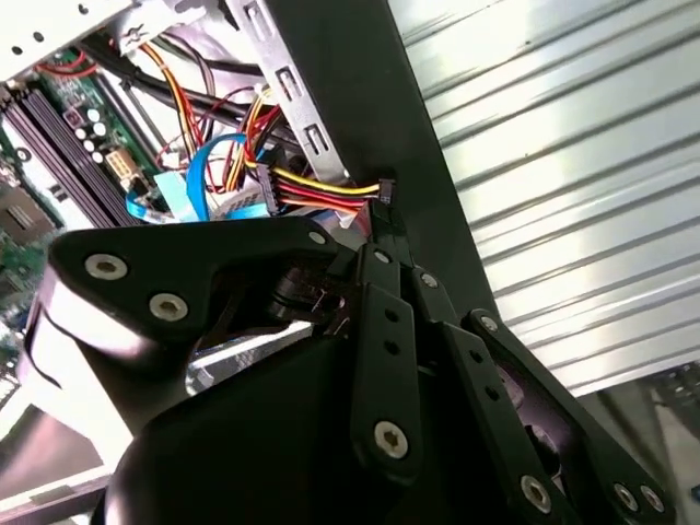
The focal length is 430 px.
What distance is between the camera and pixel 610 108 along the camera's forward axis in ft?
1.07

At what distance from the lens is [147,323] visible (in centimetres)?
6.8

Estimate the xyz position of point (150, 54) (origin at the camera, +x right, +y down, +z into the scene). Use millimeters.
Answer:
(-115, -120, 249)

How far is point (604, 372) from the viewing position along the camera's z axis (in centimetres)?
46.6

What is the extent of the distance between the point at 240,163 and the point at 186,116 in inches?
1.57

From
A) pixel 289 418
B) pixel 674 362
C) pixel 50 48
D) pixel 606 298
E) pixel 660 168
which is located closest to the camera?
pixel 289 418

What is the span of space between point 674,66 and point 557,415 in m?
0.34

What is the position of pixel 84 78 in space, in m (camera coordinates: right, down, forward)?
(-0.179, -0.124, 0.291)

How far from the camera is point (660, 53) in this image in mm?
307

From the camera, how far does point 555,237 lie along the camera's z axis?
385mm

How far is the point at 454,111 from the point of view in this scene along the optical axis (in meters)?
0.33

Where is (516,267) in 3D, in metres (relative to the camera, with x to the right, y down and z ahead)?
(0.156, 0.007, 0.400)

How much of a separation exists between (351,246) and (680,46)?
0.33m

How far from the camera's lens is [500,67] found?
0.31 metres

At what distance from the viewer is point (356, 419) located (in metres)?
0.07

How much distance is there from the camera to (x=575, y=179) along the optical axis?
357 millimetres

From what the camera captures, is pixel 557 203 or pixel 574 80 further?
pixel 557 203

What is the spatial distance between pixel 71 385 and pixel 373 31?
13.1 centimetres

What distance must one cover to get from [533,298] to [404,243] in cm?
31.7

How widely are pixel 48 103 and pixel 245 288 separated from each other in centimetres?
28.8

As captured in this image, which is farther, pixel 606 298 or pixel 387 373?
pixel 606 298

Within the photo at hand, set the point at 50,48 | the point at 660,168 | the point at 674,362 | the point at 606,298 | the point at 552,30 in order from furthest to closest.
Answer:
the point at 674,362, the point at 606,298, the point at 660,168, the point at 552,30, the point at 50,48

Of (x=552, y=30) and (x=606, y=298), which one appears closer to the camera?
(x=552, y=30)
